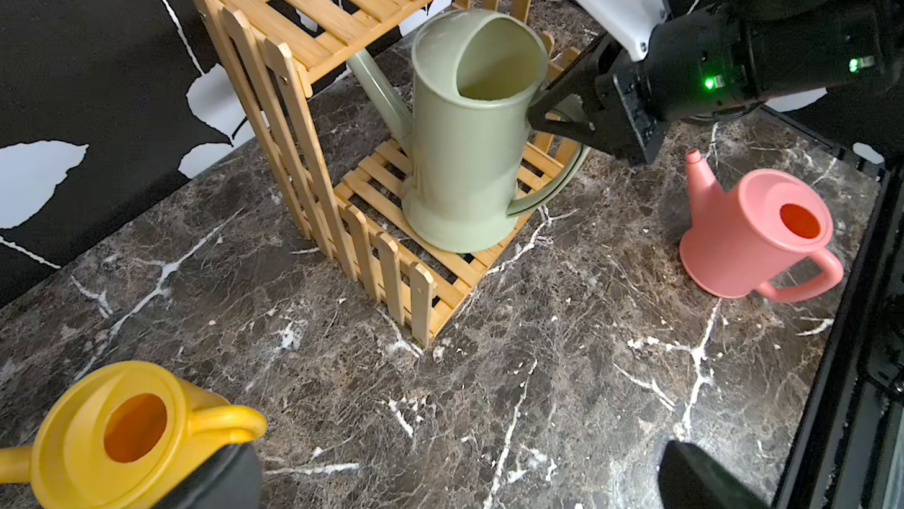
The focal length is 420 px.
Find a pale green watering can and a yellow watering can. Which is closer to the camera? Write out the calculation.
Pale green watering can: pixel (457, 171), depth ≈ 37.6 cm
Yellow watering can: pixel (130, 431), depth ≈ 30.4 cm
Depths: 30.4 < 37.6
Closer to the camera: yellow watering can
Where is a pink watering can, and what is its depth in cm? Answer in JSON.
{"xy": [763, 226], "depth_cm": 41.5}
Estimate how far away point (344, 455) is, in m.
0.40
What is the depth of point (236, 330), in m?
0.44
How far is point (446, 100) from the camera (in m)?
0.32
